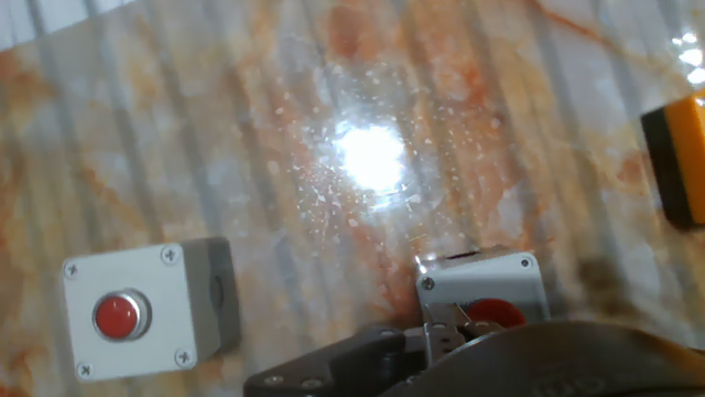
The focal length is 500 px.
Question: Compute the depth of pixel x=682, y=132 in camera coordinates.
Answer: 31.1 cm

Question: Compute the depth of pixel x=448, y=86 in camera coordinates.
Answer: 36.7 cm

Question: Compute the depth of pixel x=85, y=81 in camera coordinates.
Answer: 38.5 cm

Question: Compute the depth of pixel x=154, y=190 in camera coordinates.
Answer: 37.9 cm

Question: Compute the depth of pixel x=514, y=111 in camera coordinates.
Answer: 36.3 cm

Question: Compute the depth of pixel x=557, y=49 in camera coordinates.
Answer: 36.3 cm

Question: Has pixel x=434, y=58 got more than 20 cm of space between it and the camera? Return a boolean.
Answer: True

